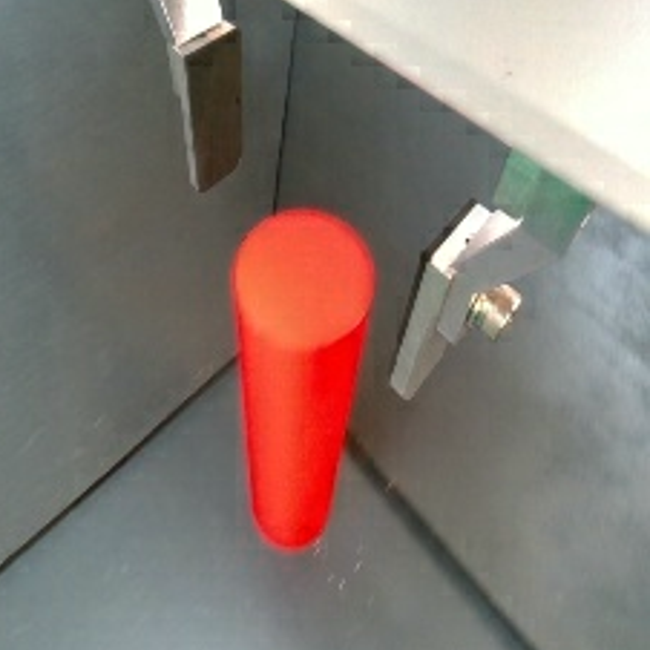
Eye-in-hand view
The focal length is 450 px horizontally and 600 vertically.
Q: gripper aperture needed for the cylinder @ (300, 280)? Roughly is fine.
A: 42 mm.
Q: how long the cylinder @ (300, 280) in real life
Roughly is fine.
A: 151 mm.
Q: Where along the depth axis is the cylinder @ (300, 280), counting from the camera? Roughly is fine.
A: 157 mm.
